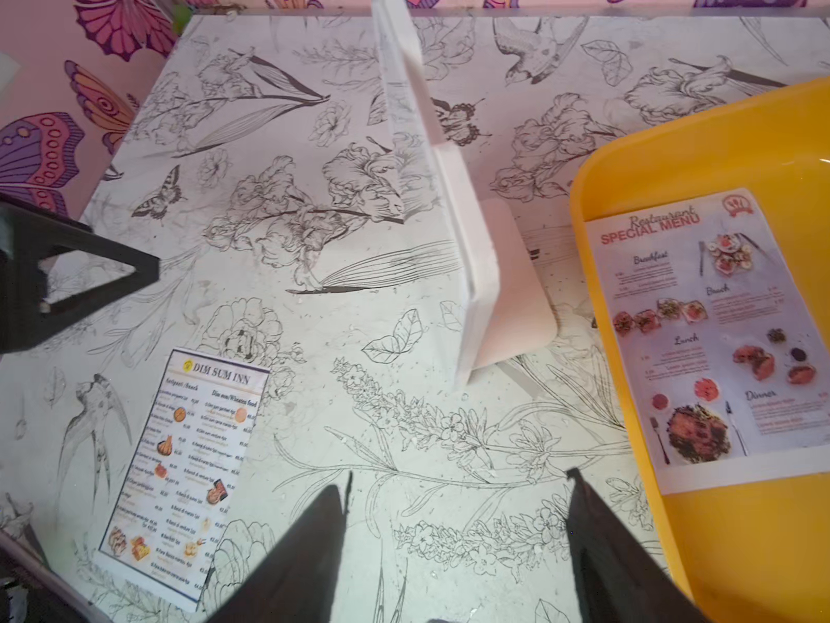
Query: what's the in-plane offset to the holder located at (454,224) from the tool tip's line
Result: left 0.1 cm and up 5.7 cm
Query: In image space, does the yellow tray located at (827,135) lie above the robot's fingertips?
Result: yes
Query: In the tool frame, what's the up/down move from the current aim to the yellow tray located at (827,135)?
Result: up 7.6 cm
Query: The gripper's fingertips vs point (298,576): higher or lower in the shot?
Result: higher
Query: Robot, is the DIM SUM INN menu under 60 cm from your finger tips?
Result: yes
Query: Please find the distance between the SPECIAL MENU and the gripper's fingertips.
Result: approx. 28.0 cm
